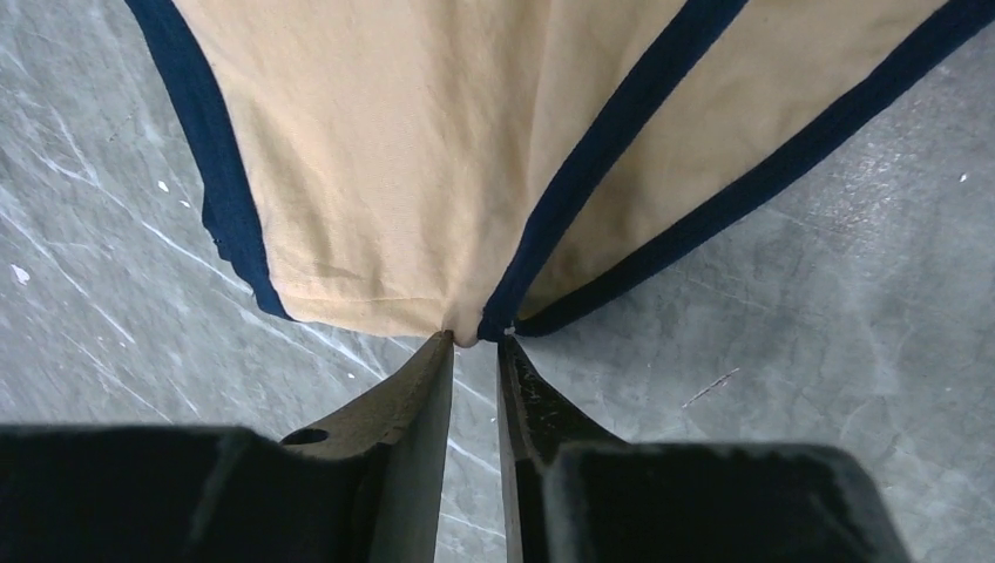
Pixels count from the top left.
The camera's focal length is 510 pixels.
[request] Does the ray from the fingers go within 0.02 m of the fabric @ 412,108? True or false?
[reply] false
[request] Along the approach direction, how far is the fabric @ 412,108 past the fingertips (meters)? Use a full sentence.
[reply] The gripper's remaining advance to be level with the fabric @ 412,108 is 0.032 m.
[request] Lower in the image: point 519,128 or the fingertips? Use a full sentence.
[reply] In the image, the fingertips appear lower than point 519,128.
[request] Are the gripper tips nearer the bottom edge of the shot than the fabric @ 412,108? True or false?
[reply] True.
